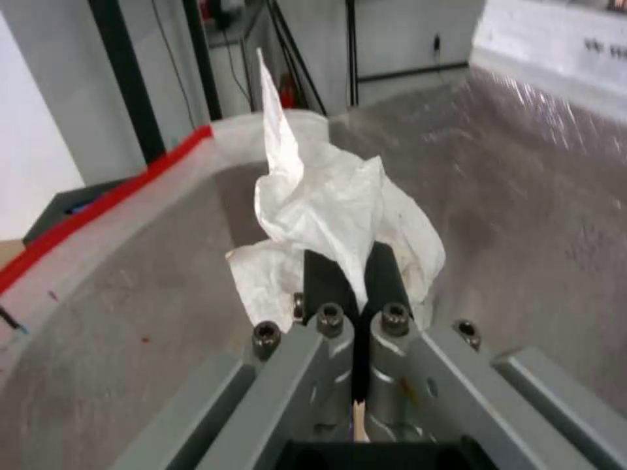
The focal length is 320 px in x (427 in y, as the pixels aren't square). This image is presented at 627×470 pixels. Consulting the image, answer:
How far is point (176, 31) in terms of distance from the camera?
1148mm

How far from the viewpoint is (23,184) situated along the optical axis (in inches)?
26.86

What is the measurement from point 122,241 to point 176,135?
0.991 metres

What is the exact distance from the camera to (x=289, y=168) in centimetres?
14.0

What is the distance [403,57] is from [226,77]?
1.788 meters

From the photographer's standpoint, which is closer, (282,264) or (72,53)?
(282,264)

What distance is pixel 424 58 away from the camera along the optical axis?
2.801 m

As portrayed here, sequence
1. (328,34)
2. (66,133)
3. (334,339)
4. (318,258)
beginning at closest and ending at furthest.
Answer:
(334,339) < (318,258) < (66,133) < (328,34)

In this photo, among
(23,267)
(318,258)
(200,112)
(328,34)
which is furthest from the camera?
(328,34)

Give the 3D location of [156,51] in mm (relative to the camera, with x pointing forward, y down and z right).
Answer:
(997, -436, -498)

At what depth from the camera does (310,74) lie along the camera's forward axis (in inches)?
113.57

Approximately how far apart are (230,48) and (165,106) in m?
0.708

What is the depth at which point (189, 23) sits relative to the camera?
3.758ft

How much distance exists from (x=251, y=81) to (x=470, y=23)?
198.9cm

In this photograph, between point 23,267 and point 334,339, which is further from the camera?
point 23,267

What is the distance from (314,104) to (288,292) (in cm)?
298.5

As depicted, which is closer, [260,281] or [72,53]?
[260,281]

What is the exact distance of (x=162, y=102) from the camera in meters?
1.022

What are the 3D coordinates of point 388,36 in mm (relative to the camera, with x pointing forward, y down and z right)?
(2713, -1280, 637)

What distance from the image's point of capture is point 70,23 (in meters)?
0.663

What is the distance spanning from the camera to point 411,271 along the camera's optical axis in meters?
0.138

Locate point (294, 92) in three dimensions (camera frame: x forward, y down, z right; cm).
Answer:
(277.7, -94.0, -17.3)

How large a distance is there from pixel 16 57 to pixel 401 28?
2.703m
